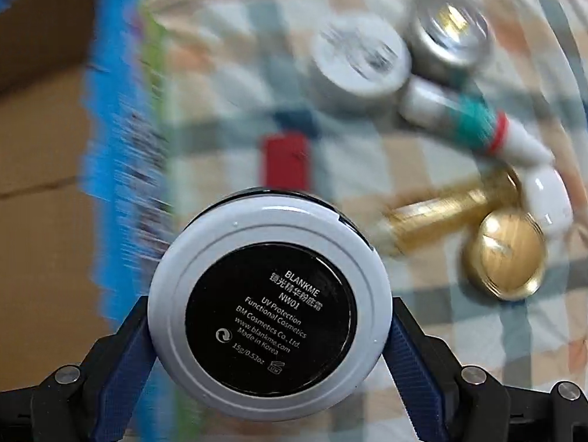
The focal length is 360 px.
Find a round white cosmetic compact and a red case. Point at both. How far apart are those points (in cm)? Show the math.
Round white cosmetic compact: at (269, 311), depth: about 9.7 cm
Red case: at (287, 162), depth: about 26.5 cm
Gap in the image plane: about 6.4 cm
Depth gap = 26.5 - 9.7 = 16.8 cm
Distance = sqrt(gap in the image plane^2 + depth gap^2) = sqrt(6.4^2 + 16.8^2) = 18.0 cm
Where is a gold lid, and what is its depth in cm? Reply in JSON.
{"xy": [505, 252], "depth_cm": 21.9}
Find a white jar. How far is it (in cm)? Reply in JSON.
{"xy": [360, 60], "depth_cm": 23.8}
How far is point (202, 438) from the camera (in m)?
0.25
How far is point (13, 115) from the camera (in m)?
0.31
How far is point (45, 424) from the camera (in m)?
0.05
